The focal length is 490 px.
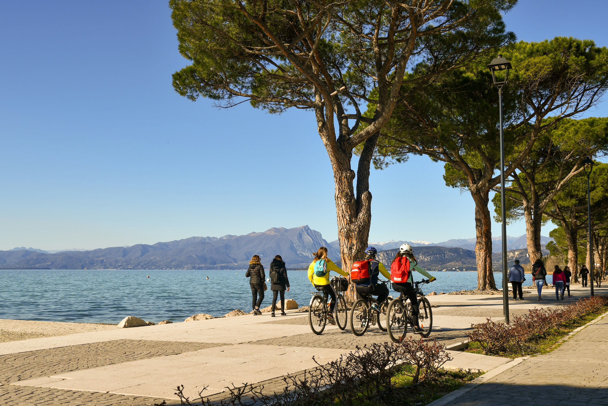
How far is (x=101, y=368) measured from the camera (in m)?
5.93

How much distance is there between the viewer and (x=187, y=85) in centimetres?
1458

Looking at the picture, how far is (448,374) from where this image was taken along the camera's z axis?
17.7 ft

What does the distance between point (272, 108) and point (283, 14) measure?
384 centimetres

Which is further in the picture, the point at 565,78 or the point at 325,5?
the point at 565,78

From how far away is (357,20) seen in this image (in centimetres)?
1453

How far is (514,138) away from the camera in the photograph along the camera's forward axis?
62.1ft

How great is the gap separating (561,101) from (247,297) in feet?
92.1

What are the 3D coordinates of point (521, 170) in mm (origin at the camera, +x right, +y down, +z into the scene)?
(10798, -1629, 24391)

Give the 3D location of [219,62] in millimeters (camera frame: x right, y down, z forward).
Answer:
(-2153, -3583, 12586)

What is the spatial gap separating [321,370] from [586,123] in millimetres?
23738

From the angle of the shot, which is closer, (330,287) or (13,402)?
(13,402)

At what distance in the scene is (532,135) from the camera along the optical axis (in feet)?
62.5

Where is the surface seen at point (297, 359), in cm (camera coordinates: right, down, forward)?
(-8, 205, 644)

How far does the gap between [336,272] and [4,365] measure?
5.68 meters

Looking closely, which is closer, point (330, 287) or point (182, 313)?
point (330, 287)

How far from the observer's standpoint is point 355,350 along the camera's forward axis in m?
7.20

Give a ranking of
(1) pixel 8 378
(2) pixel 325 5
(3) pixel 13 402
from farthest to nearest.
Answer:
(2) pixel 325 5 → (1) pixel 8 378 → (3) pixel 13 402

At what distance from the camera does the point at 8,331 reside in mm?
11781

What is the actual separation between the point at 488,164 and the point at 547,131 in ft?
24.1

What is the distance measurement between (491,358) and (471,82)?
525 inches

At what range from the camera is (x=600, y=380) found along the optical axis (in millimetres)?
5238

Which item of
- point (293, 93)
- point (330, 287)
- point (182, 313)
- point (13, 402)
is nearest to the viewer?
point (13, 402)
